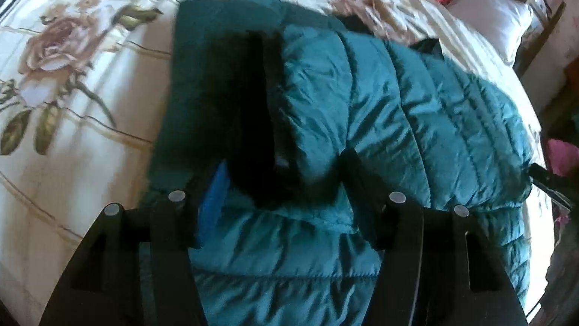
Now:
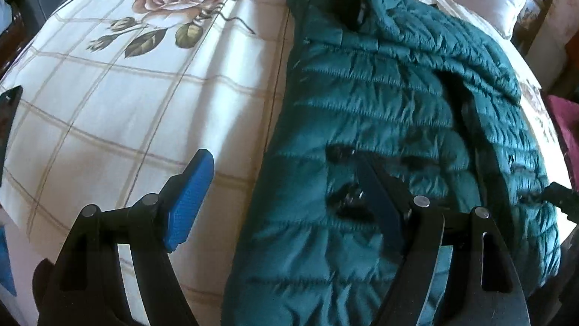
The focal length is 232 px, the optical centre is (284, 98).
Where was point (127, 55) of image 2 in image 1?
[1, 150]
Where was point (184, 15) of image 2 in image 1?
[53, 84]
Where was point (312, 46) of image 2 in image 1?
hidden
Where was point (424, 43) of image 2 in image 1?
hidden
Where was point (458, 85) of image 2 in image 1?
hidden
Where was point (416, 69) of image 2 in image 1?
hidden
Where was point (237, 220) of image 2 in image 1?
out of view
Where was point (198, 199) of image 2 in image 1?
on the gripper
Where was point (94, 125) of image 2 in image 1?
out of view
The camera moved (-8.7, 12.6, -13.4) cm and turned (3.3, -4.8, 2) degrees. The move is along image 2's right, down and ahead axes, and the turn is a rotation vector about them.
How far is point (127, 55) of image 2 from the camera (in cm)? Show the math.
In image 1: (1, 150)
Lens distortion: too large to triangulate
Estimated depth ≈ 24.2 cm
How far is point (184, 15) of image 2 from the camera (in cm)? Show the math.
In image 1: (53, 84)
Lens distortion: too large to triangulate
Estimated depth ≈ 30.8 cm
